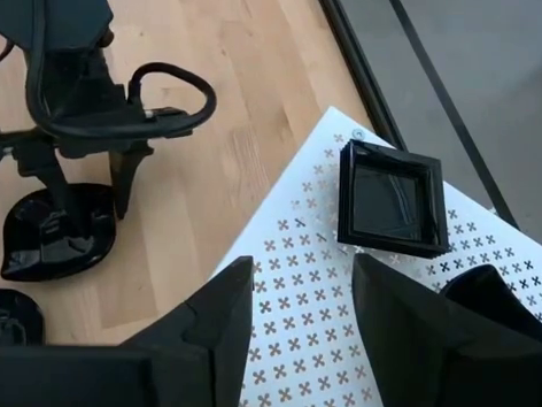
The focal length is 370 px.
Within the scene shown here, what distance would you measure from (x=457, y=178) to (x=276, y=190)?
5.308 ft

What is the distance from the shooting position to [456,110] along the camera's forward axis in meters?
1.803

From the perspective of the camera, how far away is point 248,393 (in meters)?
0.186

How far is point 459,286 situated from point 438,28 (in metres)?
2.239

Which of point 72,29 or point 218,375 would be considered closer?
point 218,375

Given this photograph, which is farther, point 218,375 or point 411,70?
point 411,70

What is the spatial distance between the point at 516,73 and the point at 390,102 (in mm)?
895

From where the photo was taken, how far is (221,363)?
2.51 inches

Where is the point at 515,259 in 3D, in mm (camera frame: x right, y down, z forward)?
(170, 39, 260)

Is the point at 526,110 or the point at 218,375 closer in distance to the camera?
the point at 218,375

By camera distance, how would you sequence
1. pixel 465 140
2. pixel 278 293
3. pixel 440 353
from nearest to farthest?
pixel 440 353, pixel 278 293, pixel 465 140

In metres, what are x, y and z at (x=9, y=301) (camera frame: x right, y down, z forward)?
(-0.209, 0.079, 0.290)

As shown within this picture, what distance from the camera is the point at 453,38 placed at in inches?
79.92

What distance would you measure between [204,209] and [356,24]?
1812 mm

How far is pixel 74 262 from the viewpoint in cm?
31.0

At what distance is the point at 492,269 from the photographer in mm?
206

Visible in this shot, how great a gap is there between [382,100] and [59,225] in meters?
0.395

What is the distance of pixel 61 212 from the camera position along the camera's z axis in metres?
0.323

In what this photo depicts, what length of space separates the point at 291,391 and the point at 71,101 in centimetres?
23.3

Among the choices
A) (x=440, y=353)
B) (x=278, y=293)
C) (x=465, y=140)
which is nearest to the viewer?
(x=440, y=353)

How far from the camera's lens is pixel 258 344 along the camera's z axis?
0.197 metres

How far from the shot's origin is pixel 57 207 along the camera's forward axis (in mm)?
324

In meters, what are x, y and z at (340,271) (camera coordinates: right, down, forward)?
(0.042, 0.041, 0.224)
